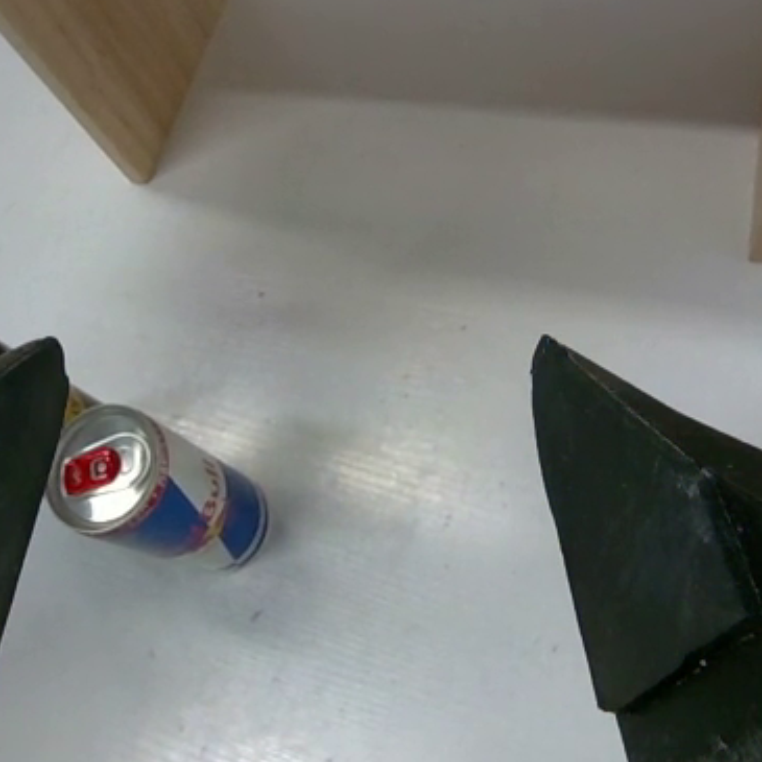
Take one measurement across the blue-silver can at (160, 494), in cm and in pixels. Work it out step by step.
Real span ≈ 4.9 cm
Endpoints: (145, 552), (177, 437)
Apparent span = √((177 − 145)² + (552 − 437)²) = 119 px
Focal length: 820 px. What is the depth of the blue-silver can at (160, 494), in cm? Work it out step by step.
Distance from the camera = focal length × real span ÷ apparent span = 820 × 4.9 ÷ 119 = 33.8 cm
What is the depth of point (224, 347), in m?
0.486
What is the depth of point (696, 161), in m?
0.456
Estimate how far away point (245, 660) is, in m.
0.404
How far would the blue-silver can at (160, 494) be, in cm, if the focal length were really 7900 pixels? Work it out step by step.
Distance from the camera = focal length × real span ÷ apparent span = 7900 × 4.9 ÷ 119 = 325.3 cm
